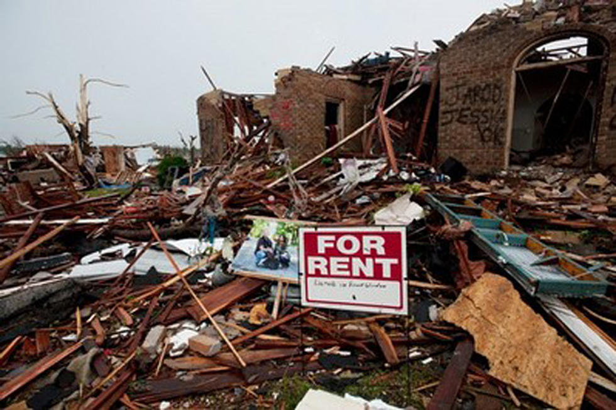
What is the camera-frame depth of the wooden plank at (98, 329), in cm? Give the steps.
Edge pixels: (94, 316), (102, 344)
True size parallel to the image plane: about 28.0 cm
Size in pixels = sqrt((102 - 94)^2 + (344 - 316)^2) = 29 px
Focal length: about 300 px
Depth = focal length * true size / size in pixels = 300 * 28.0 / 29 = 289.7 cm
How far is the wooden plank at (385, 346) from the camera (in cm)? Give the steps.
Edge pixels: (373, 321), (395, 364)
True size parallel to the image plane: about 41.9 cm
Size in pixels = sqrt((395 - 373)^2 + (364 - 321)^2) = 48 px
Depth = focal length * true size / size in pixels = 300 * 41.9 / 48 = 261.9 cm
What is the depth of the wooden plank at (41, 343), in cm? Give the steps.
Edge pixels: (41, 329), (42, 354)
True size parallel to the image plane: about 23.9 cm
Size in pixels = sqrt((42 - 41)^2 + (354 - 329)^2) = 25 px
Depth = focal length * true size / size in pixels = 300 * 23.9 / 25 = 286.8 cm
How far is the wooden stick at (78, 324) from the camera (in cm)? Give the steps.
Edge pixels: (77, 307), (79, 337)
True size parallel to the image plane: about 31.9 cm
Size in pixels = sqrt((79 - 77)^2 + (337 - 307)^2) = 30 px
Depth = focal length * true size / size in pixels = 300 * 31.9 / 30 = 319.0 cm
